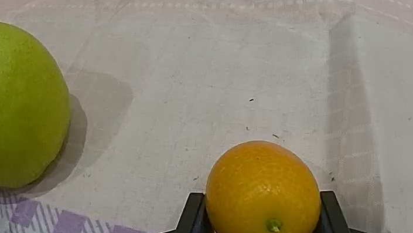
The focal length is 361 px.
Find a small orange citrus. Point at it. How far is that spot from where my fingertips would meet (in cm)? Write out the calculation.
Where the fingertips would meet: at (262, 210), depth ≈ 12.9 cm
Small orange citrus: at (263, 197), depth ≈ 9.7 cm
Ahead = object depth - fingertip depth = 9.7 - 12.9 = -3.2 cm
Right of the fingertips ≈ 0.0 cm
Down from the fingertips ≈ -1.3 cm
Distance = √(ahead² + right² + down²) = √((-3.2)² + 0.0² + (-1.3)²) = 3.5 cm
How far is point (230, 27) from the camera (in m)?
0.182
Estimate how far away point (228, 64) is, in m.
0.167
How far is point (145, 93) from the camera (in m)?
0.159
